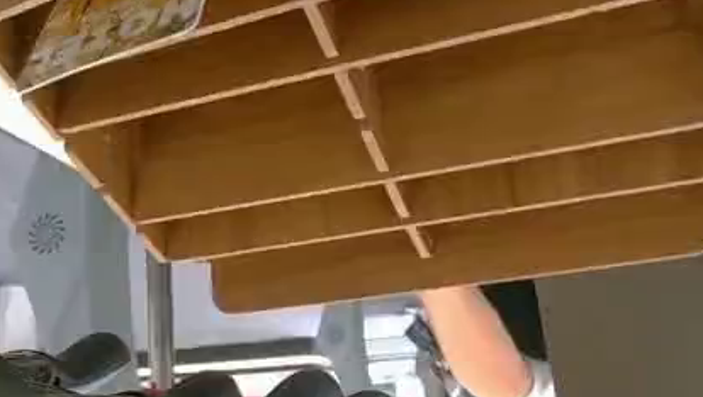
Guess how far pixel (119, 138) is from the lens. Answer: About 11.2 inches.
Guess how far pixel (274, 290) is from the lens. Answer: About 12.5 inches.
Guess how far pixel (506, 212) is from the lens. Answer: About 11.7 inches.
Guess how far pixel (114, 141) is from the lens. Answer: About 11.0 inches.
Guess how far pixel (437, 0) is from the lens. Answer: About 8.5 inches.
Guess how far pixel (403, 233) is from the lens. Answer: About 12.1 inches.
